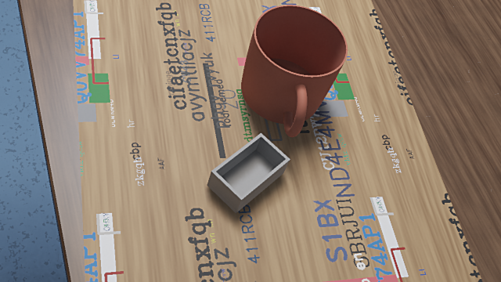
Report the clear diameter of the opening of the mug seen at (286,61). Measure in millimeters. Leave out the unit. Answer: 94
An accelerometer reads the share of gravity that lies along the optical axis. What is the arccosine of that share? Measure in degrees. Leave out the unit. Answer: 37
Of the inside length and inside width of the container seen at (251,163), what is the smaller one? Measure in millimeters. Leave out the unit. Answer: 34
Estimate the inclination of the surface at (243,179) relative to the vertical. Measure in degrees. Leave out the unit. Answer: 90
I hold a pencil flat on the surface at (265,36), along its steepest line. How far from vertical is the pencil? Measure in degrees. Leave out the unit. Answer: 2
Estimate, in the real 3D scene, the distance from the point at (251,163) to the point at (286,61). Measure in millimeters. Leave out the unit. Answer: 148
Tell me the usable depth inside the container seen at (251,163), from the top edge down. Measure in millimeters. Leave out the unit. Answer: 23
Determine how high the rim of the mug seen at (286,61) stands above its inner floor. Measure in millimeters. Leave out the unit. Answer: 78
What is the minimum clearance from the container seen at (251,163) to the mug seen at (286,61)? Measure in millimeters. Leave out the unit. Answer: 18
